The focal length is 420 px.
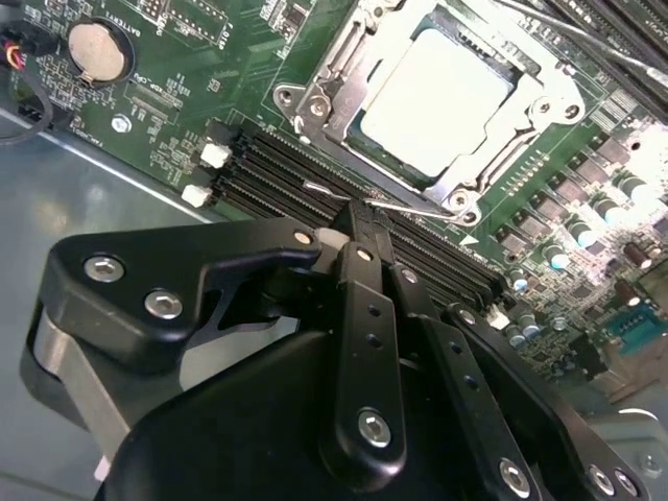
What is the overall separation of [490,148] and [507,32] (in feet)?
0.132

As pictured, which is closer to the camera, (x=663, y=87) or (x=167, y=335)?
(x=167, y=335)

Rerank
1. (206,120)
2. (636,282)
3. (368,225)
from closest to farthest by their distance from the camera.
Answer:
(368,225) → (206,120) → (636,282)

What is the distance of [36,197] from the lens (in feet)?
0.557

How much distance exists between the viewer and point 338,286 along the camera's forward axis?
0.330 ft

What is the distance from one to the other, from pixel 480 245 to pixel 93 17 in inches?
7.11

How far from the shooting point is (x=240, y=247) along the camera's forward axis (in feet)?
0.309

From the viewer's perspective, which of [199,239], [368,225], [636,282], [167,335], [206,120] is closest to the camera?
[167,335]

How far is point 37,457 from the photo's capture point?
241 millimetres

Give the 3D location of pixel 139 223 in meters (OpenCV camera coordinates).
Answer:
(-0.080, -0.010, 0.172)

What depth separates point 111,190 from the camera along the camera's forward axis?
16.9 centimetres

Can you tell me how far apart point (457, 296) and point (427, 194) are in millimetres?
62

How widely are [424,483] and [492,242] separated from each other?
5.69 inches

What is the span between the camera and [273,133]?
16.8cm

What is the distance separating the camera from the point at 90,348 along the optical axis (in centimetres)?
6.7

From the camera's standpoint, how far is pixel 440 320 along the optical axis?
11.0cm

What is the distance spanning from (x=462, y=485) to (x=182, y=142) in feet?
0.520

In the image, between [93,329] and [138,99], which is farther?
[138,99]

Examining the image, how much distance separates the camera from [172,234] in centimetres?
8.7

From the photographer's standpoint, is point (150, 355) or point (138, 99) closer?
point (150, 355)

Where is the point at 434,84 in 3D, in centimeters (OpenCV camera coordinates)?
(3.6, -5.8, 14.6)

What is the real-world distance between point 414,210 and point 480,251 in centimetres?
4.0

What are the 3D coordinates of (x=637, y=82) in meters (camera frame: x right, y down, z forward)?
(0.110, -0.060, 0.147)
